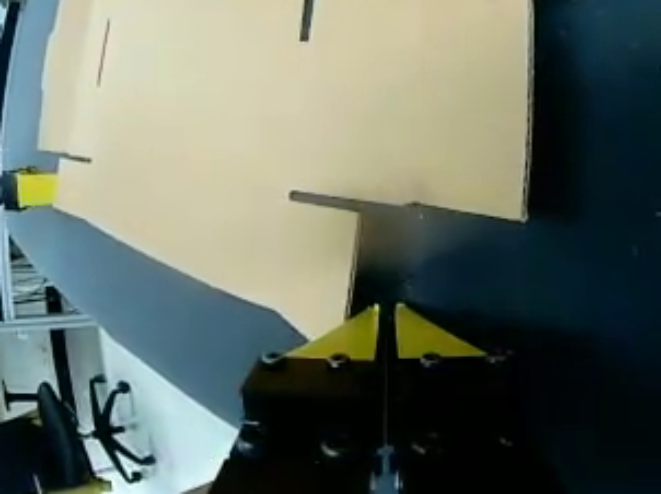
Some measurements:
> Give me the range from the camera to point column 653, row 36.
a. 0.06 m
b. 0.03 m
c. 0.01 m
d. 0.02 m
a.
> Give me the range from the camera to the blank at column 344, row 42.
a. 0.12 m
b. 0.06 m
c. 0.08 m
a.
> Give me the range from the camera to point column 648, row 226.
a. 0.04 m
b. 0.07 m
c. 0.02 m
b.
> Give me the range from the camera to point column 191, row 309.
a. 0.36 m
b. 0.18 m
c. 1.51 m
d. 0.74 m
b.
> Give me the range from the camera to point column 77, row 346.
a. 2.81 m
b. 5.75 m
a.
> Give me the range from the camera to point column 305, row 88.
a. 0.28 m
b. 0.13 m
c. 0.06 m
b.
